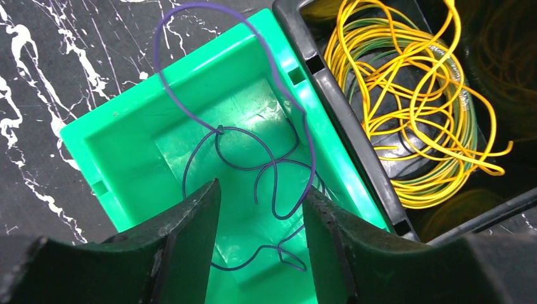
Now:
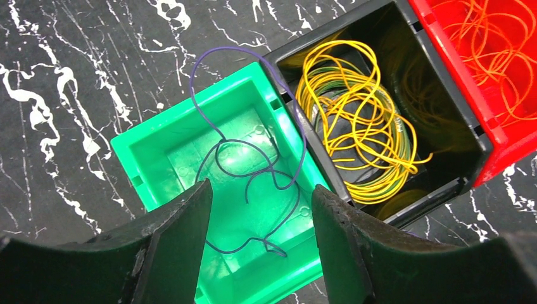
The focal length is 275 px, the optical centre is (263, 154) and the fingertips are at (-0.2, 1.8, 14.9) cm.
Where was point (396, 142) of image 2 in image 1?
[458, 125]
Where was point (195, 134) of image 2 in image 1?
[188, 114]
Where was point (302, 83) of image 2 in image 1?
[334, 42]
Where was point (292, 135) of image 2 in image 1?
[319, 119]
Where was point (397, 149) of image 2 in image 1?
[459, 134]
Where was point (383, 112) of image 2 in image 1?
[444, 83]
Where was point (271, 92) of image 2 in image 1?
[290, 56]
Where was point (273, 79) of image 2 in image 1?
[293, 37]
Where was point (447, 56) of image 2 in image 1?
out of view
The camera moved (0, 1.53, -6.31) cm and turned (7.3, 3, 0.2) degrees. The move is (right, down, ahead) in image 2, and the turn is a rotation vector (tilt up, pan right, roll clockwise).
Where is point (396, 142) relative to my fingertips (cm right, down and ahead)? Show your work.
Match in image 1: (458, 125)
Lens distortion: small
With the camera's turn undone = (458, 125) rotated by (-7.3, -3, -0.2) degrees = (436, 160)
Disparity in x = 436 - 396 = 40 px
Pixels from centre = 436 - 263 = 173 px
Depth = (focal length * move right - pixels from centre * move ahead) / disparity = (275 * 0 - 173 * (-6.31)) / 40 = (0 - (-1091.63)) / 40 = 1091.63 / 40 = 27.3 cm
Right of the camera = (x - centre x) * depth / focal length = (396 - 263) * 27.3 / 275 = 13.2 cm
Down from the camera = (y - centre y) * depth / focal length = (142 - 154) * 27.3 / 275 = -1.2 cm
From the fingertips = (right, down, depth) - fingertips = (13.2, -1.2, 27.3) - (-0.2, 1.8, 14.9) = (13.4, -3.0, 12.4) cm
Between the fingers? no
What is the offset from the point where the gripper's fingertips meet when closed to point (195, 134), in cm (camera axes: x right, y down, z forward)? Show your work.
Match in image 1: (188, 114)
Lens distortion: small
With the camera's turn undone = (188, 114) rotated by (-7.3, -3, -0.2) degrees = (173, 149)
Disparity in x = 173 - 195 = -22 px
Pixels from centre = 173 - 263 = -90 px
Depth = (focal length * move right - pixels from centre * move ahead) / disparity = (275 * 0 - (-90) * (-6.31)) / (-22) = (0 - 567.9) / (-22) = -567.9 / (-22) = 25.8 cm
Right of the camera = (x - centre x) * depth / focal length = (195 - 263) * 25.8 / 275 = -6.4 cm
Down from the camera = (y - centre y) * depth / focal length = (134 - 154) * 25.8 / 275 = -1.9 cm
From the fingertips = (right, down, depth) - fingertips = (-6.4, -1.9, 25.8) - (-0.2, 1.8, 14.9) = (-6.2, -3.7, 10.9) cm
Between the fingers? no
